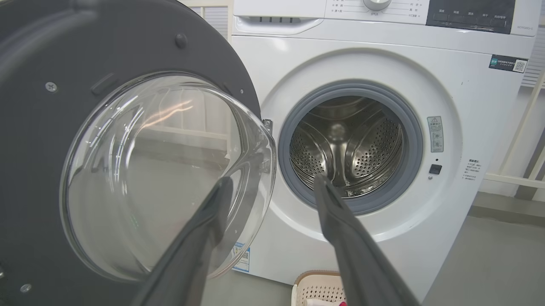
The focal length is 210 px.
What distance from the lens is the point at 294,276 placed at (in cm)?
61.5

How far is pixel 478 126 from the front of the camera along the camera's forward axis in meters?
0.401

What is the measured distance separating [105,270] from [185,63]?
0.236 m

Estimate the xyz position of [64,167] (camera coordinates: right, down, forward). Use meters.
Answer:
(-0.170, 0.014, 0.162)

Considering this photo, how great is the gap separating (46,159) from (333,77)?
458 millimetres

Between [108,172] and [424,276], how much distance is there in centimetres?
70.8

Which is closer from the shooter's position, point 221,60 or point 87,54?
point 87,54

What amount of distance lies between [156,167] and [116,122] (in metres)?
0.063

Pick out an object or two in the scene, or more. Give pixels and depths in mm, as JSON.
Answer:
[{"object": "white washing machine", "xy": [276, 63], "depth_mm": 455}]

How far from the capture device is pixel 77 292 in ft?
0.583

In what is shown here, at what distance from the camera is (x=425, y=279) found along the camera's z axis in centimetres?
52.1

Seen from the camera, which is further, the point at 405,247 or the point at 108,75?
the point at 405,247

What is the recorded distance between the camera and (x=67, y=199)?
0.167m

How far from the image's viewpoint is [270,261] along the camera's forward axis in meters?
0.623

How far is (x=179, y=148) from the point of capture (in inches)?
10.07

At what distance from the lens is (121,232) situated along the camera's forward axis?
0.204 m

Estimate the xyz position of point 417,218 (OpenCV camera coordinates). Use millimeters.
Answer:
(347, 166, 490)

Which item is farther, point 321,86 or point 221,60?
point 321,86
